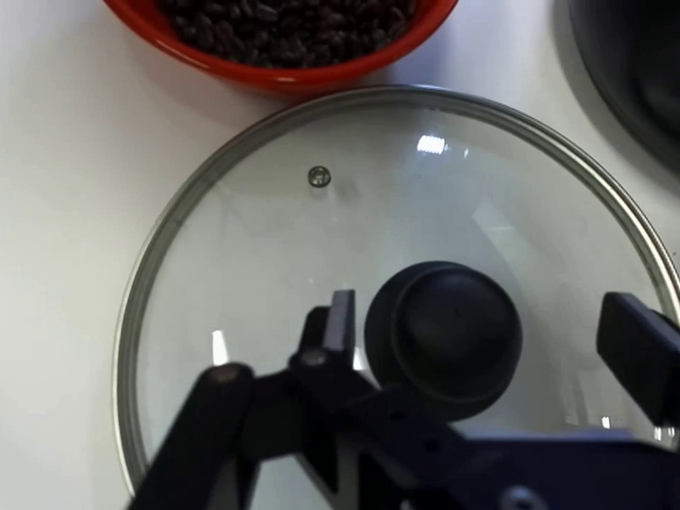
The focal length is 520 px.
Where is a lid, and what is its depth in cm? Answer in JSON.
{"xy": [394, 178], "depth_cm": 24.9}
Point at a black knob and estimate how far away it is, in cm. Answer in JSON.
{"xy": [444, 324], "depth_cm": 17.7}
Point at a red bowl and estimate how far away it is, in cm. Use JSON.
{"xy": [314, 78], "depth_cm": 18.6}
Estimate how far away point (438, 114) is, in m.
0.262
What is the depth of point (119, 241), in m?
0.225
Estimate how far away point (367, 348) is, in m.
0.195
